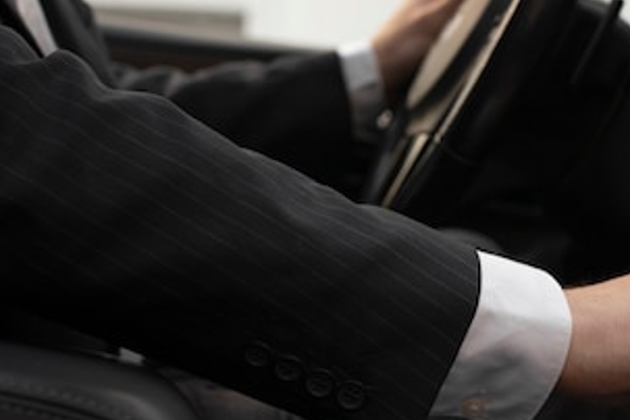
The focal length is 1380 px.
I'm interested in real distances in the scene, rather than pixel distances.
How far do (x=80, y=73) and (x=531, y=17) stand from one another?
39cm

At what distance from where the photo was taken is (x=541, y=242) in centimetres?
169

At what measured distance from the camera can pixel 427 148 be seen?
40.9 inches

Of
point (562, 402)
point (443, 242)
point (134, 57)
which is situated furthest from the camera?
point (134, 57)

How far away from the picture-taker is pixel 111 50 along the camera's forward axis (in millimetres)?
1940

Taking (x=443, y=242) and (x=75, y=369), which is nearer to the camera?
(x=75, y=369)

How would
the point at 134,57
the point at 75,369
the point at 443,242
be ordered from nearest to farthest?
the point at 75,369, the point at 443,242, the point at 134,57

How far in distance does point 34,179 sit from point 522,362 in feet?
0.88

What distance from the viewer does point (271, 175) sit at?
27.2 inches

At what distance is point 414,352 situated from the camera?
0.69 metres

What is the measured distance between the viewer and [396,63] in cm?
151

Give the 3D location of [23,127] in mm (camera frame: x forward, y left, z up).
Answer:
(648, 135, 38)

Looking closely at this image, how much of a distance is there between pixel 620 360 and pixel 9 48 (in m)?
0.35

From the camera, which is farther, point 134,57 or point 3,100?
point 134,57

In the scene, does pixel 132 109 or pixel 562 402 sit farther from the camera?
pixel 562 402

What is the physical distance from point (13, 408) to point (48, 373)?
0.02 metres

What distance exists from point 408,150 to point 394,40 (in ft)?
1.15

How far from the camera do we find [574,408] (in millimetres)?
996

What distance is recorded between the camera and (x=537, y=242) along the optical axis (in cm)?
170

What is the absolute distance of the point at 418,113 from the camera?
4.13ft

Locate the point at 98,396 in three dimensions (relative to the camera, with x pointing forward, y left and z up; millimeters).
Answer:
(589, 92, -79)

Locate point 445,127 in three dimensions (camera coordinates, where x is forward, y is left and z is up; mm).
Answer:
(1010, -96, 60)

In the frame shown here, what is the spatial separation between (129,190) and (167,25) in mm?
1414
